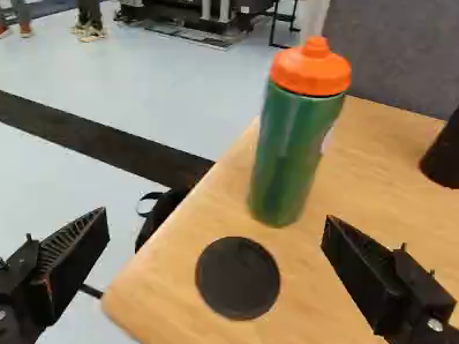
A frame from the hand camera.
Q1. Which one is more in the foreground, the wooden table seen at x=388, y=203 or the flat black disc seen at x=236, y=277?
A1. flat black disc

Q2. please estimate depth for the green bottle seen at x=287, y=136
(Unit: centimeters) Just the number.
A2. 25.4

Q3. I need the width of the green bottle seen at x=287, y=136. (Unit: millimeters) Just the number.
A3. 62

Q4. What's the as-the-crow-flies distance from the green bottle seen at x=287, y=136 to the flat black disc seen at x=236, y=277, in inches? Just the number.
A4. 6.2

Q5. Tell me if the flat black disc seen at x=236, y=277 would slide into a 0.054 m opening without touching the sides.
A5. No.

